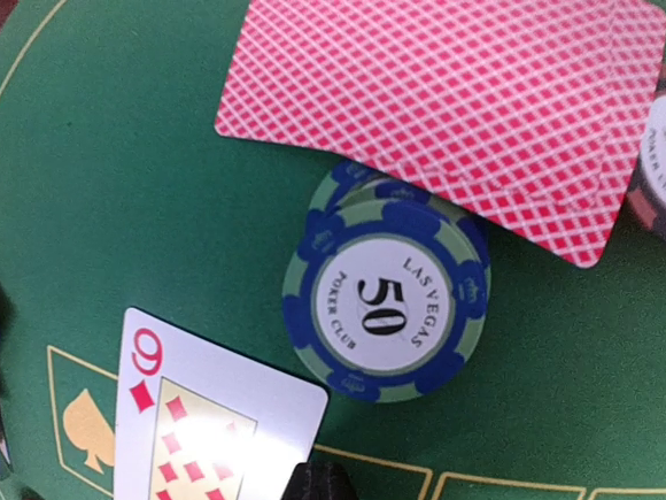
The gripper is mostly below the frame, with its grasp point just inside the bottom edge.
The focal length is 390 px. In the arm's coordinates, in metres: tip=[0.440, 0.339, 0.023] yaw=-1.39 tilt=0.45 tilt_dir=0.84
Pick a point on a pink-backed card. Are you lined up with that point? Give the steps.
Pink-backed card: at (506, 106)
Where the gripper would land: (320, 477)
Gap right in the image ≈ 0.042 m
Gap up in the image ≈ 0.088 m
Image right, in the arm's axes = (cos(yaw), sin(yaw)) = (cos(-1.39), sin(-1.39)) = (0.180, -0.984)
Image up, in the arm's axes = (-sin(yaw), cos(yaw)) = (0.984, 0.180)
Move = gap right × image right + gap up × image up = 0.042 × (0.180, -0.984) + 0.088 × (0.984, 0.180) = (0.094, -0.025) m
New position = tip + move = (0.440, 0.339) + (0.094, -0.025) = (0.534, 0.314) m
Length of the move = √(0.094² + (-0.025)²) = 0.097 m
Lined up (within 0.02 m)? 0.097 ≥ 0.02, so no
